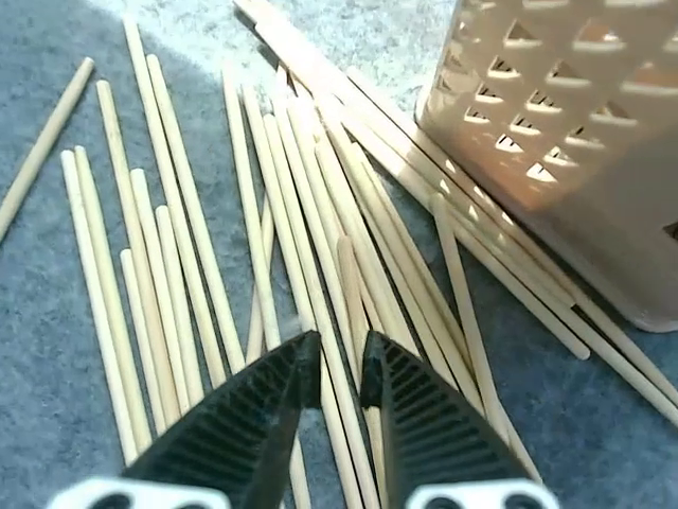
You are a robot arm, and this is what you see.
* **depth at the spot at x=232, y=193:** 20 cm
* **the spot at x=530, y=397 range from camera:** 19 cm
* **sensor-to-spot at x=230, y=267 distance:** 20 cm
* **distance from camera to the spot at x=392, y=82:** 21 cm
